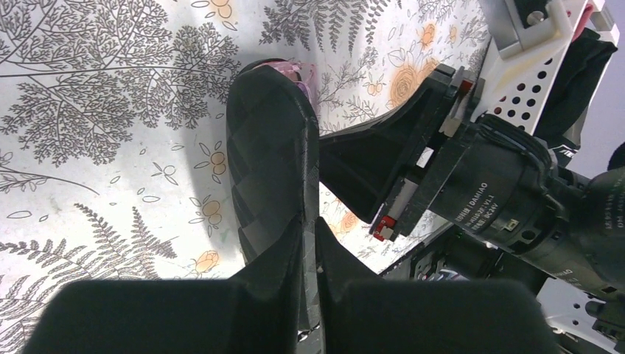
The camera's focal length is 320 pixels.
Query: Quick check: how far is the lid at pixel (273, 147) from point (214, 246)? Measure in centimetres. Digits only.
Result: 11.8
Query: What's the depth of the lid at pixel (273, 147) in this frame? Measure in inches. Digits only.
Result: 6.1
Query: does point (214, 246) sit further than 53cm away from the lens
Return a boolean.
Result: false
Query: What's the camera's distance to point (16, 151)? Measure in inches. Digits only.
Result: 5.8
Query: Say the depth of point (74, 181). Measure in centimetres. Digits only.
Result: 16.5
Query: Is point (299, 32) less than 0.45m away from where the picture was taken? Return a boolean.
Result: true
